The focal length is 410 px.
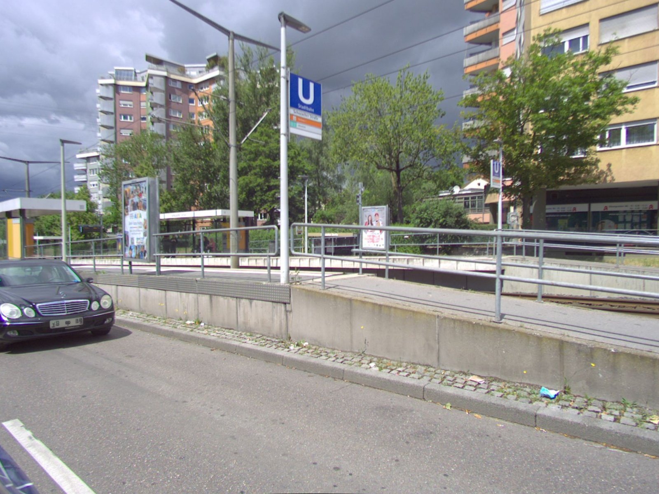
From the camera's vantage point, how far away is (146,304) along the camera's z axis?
8861 mm

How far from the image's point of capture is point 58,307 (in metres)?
6.83

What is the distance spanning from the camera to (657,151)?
20.7 metres

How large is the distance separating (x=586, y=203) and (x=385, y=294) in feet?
83.1

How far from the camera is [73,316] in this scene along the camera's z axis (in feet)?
22.7

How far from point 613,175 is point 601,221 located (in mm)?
4480

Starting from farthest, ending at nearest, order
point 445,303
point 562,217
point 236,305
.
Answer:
1. point 562,217
2. point 236,305
3. point 445,303

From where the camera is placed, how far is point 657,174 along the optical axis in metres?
20.7

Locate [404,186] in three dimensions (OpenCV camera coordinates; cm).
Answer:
(627, -494, 3465)

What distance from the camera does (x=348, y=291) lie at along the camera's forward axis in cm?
566

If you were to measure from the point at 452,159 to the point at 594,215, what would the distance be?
9833 millimetres

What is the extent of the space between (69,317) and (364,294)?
17.0 ft

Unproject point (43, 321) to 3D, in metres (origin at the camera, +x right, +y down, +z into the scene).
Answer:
(-4.71, 1.20, 6.62)

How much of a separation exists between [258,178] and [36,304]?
39.3 metres

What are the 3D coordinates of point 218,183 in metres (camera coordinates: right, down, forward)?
(-13.14, -7.25, 47.88)

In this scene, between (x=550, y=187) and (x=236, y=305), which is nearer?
(x=236, y=305)

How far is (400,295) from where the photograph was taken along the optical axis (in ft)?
18.0

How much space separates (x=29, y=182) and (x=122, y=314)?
3451cm

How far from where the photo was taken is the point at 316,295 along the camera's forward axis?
5.65m

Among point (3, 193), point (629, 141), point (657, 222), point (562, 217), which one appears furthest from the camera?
point (3, 193)

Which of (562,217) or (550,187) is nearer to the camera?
(550,187)

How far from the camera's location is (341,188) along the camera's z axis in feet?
202

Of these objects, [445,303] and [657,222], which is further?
[657,222]
